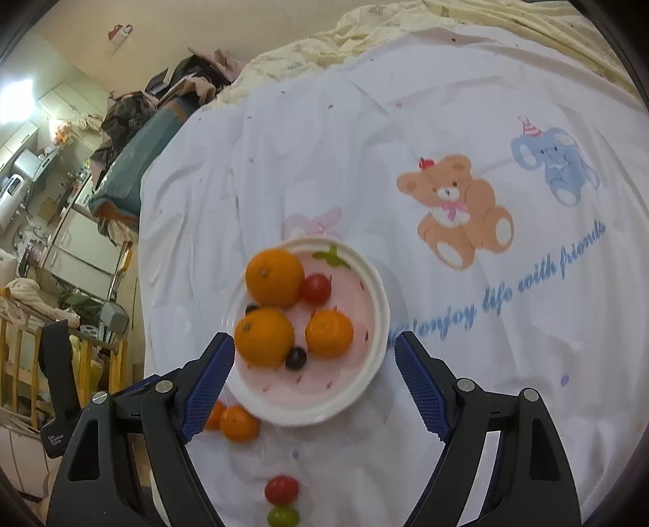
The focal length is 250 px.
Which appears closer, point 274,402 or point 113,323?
point 274,402

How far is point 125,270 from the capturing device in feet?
6.164

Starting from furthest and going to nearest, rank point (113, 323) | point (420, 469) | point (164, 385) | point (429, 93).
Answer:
point (113, 323), point (429, 93), point (420, 469), point (164, 385)

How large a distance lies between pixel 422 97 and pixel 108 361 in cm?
222.6

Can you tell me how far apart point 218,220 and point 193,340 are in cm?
19.5

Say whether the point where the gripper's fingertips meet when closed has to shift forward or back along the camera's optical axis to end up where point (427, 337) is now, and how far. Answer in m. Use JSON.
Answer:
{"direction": "forward", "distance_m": 0.052}

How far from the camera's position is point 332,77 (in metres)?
0.454

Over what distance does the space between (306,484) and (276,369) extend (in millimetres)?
131

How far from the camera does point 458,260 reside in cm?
20.1

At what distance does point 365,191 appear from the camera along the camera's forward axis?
0.278 m

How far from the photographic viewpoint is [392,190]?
25.8 cm

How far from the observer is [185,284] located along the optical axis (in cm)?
35.3

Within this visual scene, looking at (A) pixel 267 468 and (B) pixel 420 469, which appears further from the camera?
(A) pixel 267 468

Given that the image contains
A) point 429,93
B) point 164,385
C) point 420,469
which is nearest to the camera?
point 164,385

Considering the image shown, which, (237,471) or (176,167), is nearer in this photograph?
(237,471)

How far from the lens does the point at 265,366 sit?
23.2 cm

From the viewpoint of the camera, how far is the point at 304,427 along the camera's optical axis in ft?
0.679

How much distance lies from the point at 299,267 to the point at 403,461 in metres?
0.210

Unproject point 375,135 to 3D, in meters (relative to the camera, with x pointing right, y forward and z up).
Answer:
(0.082, 0.302, 0.185)

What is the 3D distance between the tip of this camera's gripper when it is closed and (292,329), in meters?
0.120

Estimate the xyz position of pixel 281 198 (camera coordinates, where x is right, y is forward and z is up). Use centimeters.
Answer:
(-4.7, 34.7, 10.2)

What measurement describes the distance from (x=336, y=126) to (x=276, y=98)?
22.3 centimetres

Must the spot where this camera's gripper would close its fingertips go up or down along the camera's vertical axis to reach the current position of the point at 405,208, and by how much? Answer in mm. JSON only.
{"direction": "up", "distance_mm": 99}

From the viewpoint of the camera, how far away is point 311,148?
0.358 metres

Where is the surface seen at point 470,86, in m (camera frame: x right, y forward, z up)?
(0.245, 0.257, 0.289)

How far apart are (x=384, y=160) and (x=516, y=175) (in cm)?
16.3

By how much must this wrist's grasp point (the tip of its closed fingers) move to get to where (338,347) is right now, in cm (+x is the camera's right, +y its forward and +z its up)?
(2.0, 8.1, -3.1)
